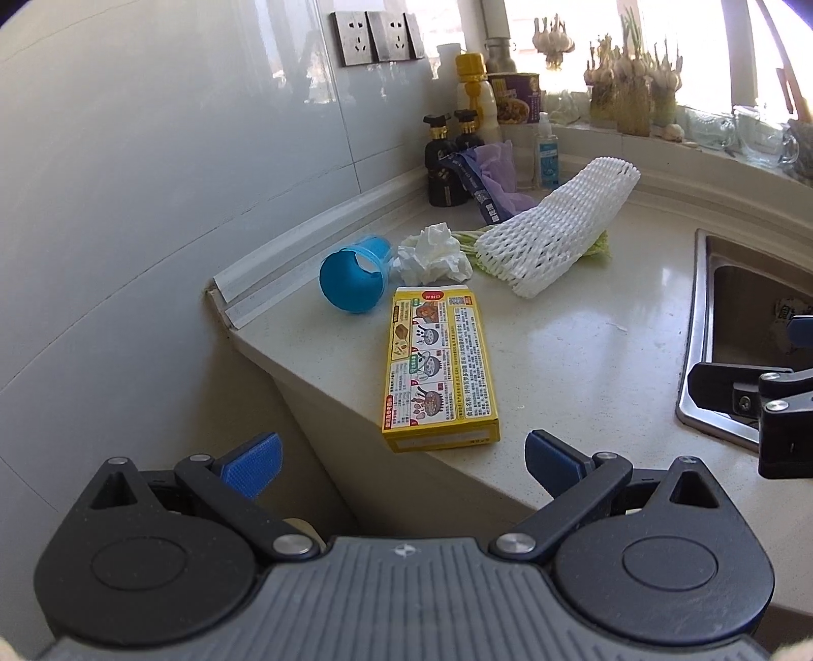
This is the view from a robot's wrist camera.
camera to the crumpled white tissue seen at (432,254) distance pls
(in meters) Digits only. 0.375
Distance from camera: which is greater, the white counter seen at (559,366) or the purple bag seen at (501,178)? purple bag
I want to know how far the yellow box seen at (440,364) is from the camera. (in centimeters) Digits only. 25.7
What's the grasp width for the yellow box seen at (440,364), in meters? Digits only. 0.071
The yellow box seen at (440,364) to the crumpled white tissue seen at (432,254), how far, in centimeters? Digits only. 15.8
